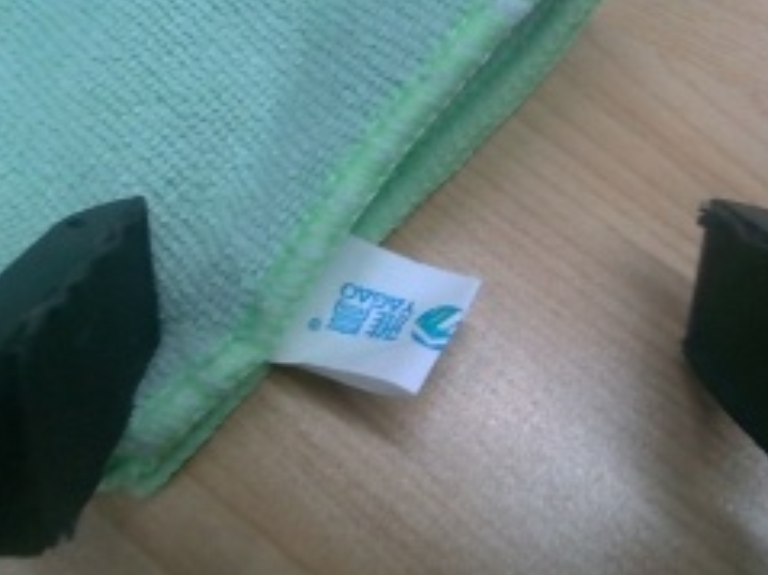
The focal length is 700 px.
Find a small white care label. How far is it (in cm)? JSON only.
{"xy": [384, 309], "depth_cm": 8.8}
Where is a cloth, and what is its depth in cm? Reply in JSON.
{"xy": [40, 14], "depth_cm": 10.8}
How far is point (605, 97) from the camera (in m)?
0.12
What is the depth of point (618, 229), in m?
0.11
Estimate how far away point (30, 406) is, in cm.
6.0
